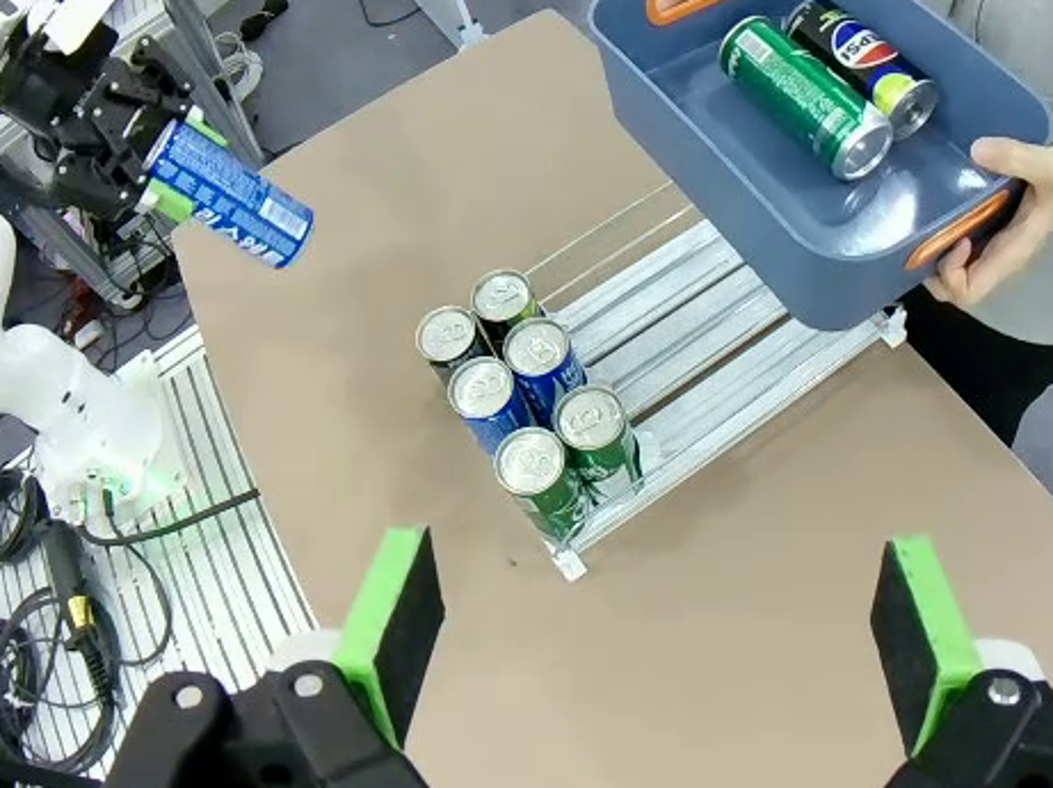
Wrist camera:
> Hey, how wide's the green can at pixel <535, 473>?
4.7 centimetres
